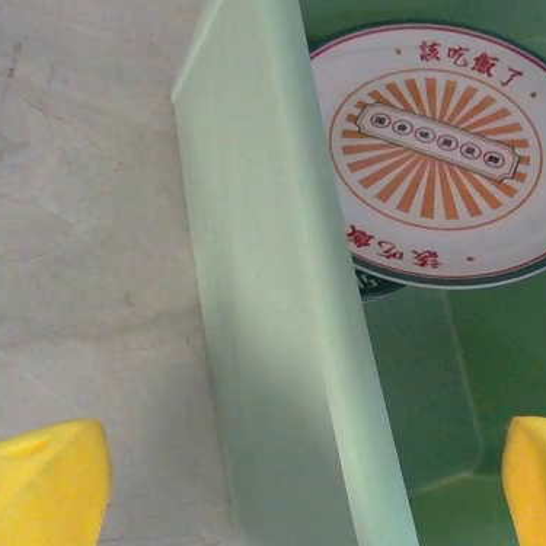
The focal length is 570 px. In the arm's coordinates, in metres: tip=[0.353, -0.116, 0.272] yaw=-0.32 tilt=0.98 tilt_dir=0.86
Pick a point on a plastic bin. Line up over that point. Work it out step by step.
Plastic bin: at (363, 417)
Where the gripper would land: (66, 479)
Gap right in the picture ~ 0.054 m
Gap up in the picture ~ 0.014 m
Picture right, in the arm's axes = (cos(yaw), sin(yaw)) = (cos(-0.32), sin(-0.32)) = (0.949, -0.315)
Picture up, in the arm's axes = (-sin(yaw), cos(yaw)) = (0.315, 0.949)
Move = gap right * picture right + gap up * picture up = 0.054 * (0.949, -0.315) + 0.014 * (0.315, 0.949) = (0.056, -0.004) m
Target = tip + move = (0.353, -0.116) + (0.056, -0.004) = (0.409, -0.120) m
Length of the move = sqrt(0.056**2 + (-0.004)**2) = 0.056 m
Lined up before the move (within 0.02 m)? 0.056 >= 0.02, so no
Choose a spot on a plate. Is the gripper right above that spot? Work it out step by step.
Plate: at (460, 136)
Where the gripper would land: (66, 479)
Gap right in the picture ~ 0.151 m
Gap up in the picture ~ 0.166 m
Picture right, in the arm's axes = (cos(yaw), sin(yaw)) = (cos(-0.32), sin(-0.32)) = (0.949, -0.315)
Picture up, in the arm's axes = (-sin(yaw), cos(yaw)) = (0.315, 0.949)
Move = gap right * picture right + gap up * picture up = 0.151 * (0.949, -0.315) + 0.166 * (0.315, 0.949) = (0.196, 0.110) m
Target = tip + move = (0.353, -0.116) + (0.196, 0.110) = (0.549, -0.006) m
Length of the move = sqrt(0.196**2 + 0.110**2) = 0.225 m
Lined up (within 0.02 m)? 0.225 >= 0.02, so no
